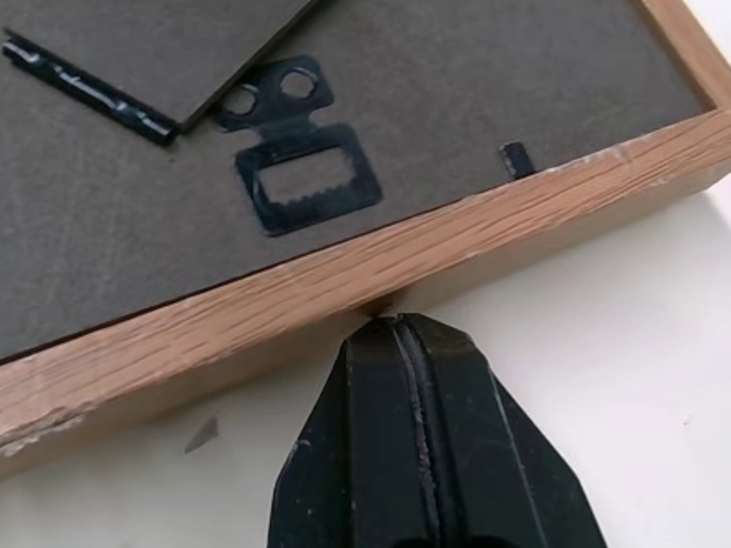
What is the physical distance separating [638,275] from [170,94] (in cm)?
9.7

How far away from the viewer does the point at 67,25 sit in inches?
3.98

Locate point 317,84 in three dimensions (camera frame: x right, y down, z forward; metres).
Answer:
(-0.008, -0.031, 0.107)

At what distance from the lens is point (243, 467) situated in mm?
106

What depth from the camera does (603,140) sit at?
0.114 metres

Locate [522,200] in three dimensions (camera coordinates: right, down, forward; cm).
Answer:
(2.4, -1.1, 10.4)

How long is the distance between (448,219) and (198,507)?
0.060 metres

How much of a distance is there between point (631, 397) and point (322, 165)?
7.4 centimetres

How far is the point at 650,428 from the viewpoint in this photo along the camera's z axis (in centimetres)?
12.4

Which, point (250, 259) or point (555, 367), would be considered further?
point (555, 367)

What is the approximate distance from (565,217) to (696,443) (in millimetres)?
55

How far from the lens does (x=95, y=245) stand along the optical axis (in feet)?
0.286

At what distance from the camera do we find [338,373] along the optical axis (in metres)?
0.080

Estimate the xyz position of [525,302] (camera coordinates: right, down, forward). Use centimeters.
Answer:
(3.1, 0.5, 12.8)

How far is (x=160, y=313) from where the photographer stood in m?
0.083

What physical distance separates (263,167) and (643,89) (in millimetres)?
73

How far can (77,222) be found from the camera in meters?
0.089

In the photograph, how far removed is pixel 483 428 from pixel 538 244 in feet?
0.162

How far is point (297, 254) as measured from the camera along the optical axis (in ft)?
0.304
